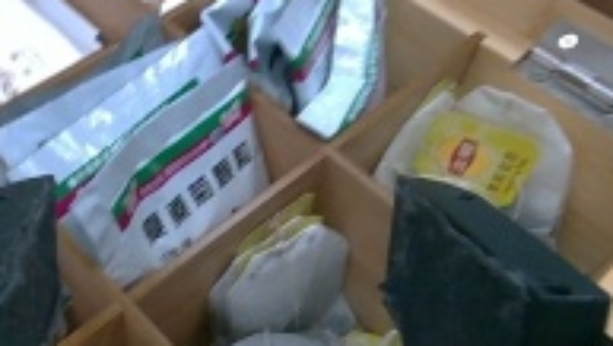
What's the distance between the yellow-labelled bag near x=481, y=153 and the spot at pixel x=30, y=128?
135 millimetres.
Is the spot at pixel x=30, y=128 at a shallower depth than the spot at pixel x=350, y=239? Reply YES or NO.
YES.
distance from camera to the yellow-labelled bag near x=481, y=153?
226 millimetres.
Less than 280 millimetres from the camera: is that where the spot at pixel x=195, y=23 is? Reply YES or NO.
YES.
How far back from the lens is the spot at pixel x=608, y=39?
220 millimetres.
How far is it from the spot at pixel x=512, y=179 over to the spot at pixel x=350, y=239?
59 millimetres.
